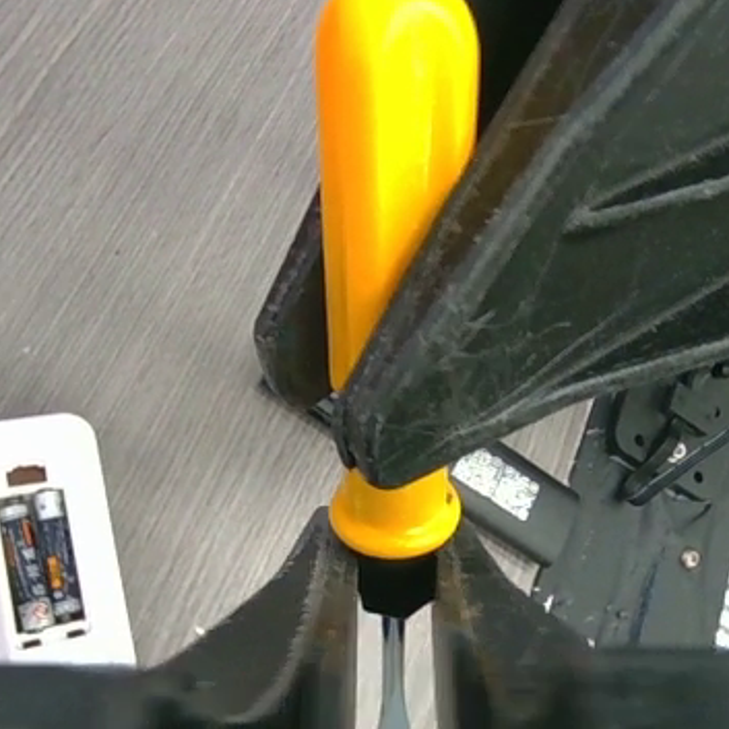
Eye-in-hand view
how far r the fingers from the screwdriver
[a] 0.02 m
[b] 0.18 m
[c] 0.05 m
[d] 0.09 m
[d] 0.09 m

